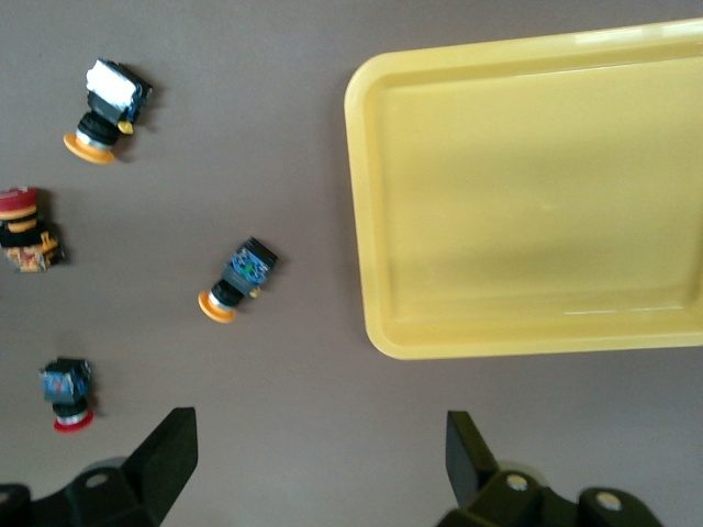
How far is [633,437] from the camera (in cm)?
45.2

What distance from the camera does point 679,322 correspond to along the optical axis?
0.386 meters

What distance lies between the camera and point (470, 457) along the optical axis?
117 millimetres

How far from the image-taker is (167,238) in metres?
0.401

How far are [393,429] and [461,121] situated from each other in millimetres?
327

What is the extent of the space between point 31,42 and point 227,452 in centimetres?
44.5

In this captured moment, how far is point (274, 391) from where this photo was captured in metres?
0.460

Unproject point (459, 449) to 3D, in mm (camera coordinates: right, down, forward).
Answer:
(32, 56, 128)

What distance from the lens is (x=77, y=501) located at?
0.322 feet

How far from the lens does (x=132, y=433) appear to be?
49.4 cm

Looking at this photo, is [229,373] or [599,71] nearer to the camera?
[599,71]

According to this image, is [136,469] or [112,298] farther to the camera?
[112,298]

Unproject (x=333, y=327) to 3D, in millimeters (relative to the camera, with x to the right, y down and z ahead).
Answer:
(-21, 62, 426)

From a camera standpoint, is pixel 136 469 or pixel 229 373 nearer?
pixel 136 469

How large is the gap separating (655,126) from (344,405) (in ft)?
1.266

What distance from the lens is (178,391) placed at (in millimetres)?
467

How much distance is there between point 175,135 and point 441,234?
248 millimetres
